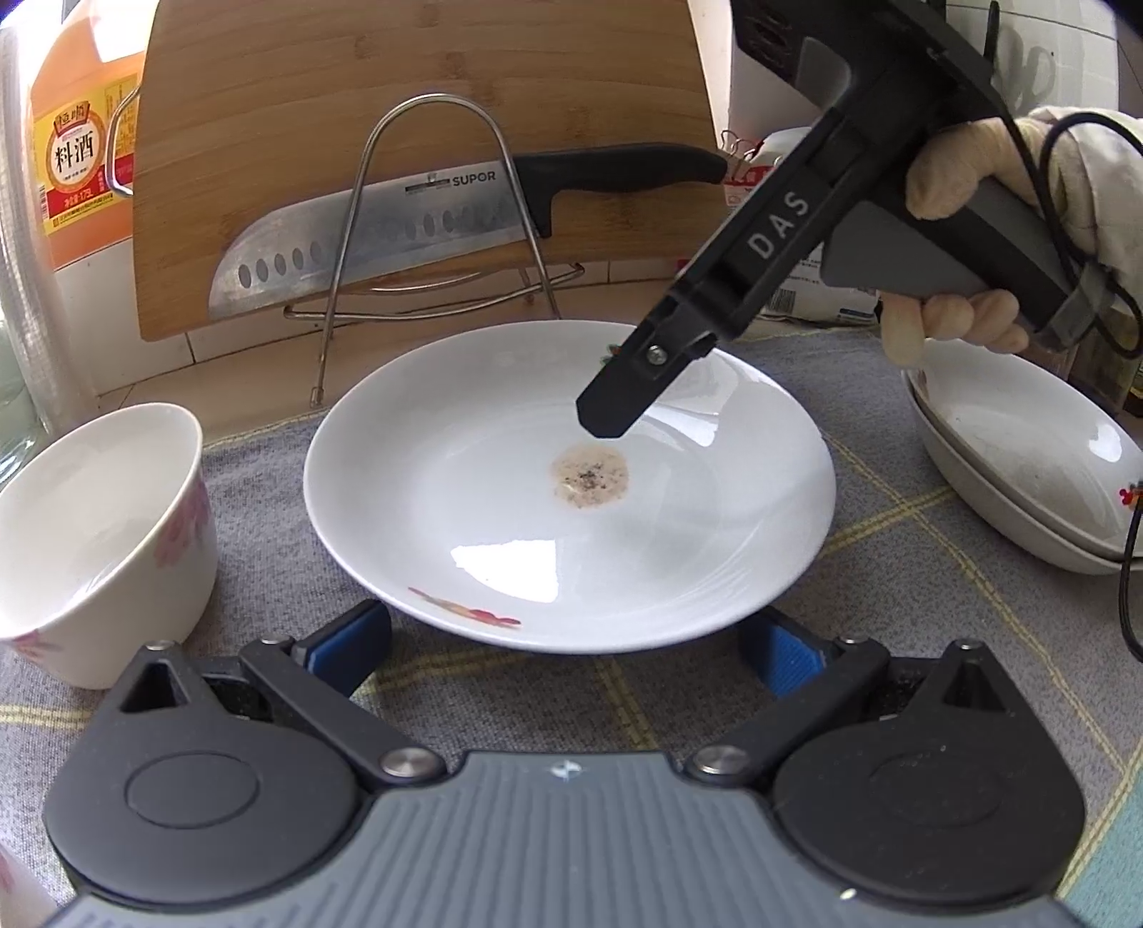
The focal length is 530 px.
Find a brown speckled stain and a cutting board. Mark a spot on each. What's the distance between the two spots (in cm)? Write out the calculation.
Brown speckled stain: at (589, 476), depth ≈ 20.2 cm
Cutting board: at (429, 113), depth ≈ 23.0 cm
Gap across the image ≈ 21.1 cm
Depth gap = 23.0 − 20.2 = 2.8 cm
Straight-line distance = √(gap across the image² + depth gap²) = √(21.1² + 2.8²) = 21.3 cm
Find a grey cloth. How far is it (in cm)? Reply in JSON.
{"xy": [499, 706], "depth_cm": 13.3}
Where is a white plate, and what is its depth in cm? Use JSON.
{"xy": [714, 515], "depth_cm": 18.1}
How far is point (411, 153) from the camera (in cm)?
23.1
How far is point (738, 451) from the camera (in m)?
0.199
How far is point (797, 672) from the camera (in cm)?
10.4
